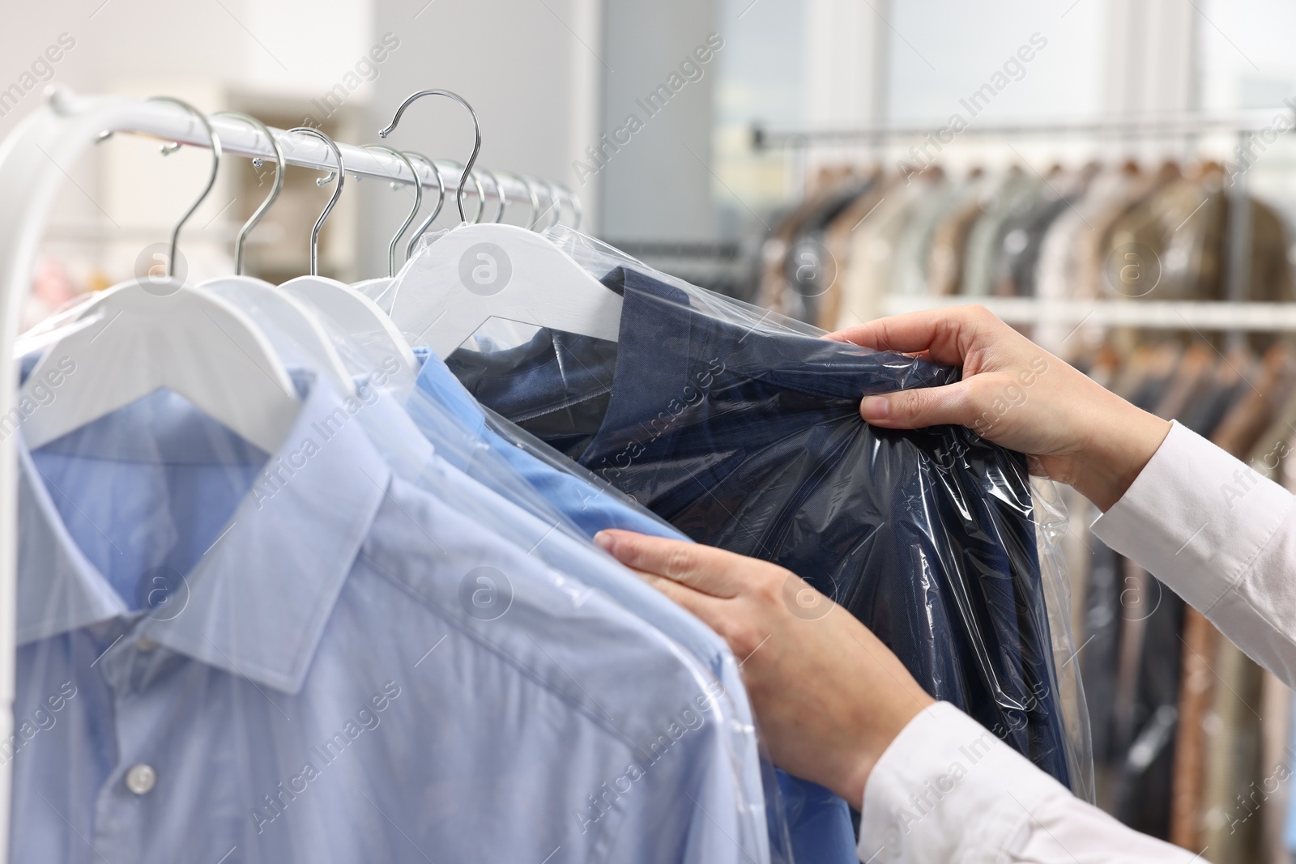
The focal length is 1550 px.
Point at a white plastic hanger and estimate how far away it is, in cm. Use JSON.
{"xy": [168, 355], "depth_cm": 86.3}
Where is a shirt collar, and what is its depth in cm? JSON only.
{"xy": [241, 566], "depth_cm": 85.3}
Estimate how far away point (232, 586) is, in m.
0.853
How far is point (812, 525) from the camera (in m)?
1.032
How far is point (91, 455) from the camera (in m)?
0.891
